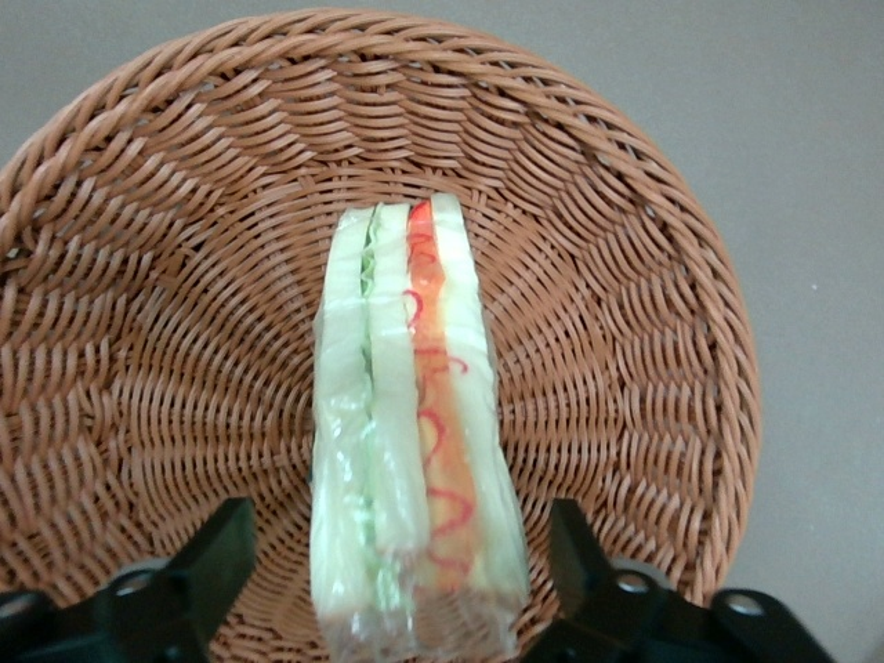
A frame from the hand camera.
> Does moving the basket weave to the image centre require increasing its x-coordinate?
yes
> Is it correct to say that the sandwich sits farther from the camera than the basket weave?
no
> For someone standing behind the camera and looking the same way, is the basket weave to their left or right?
left
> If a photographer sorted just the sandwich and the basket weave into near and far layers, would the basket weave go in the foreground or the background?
the background
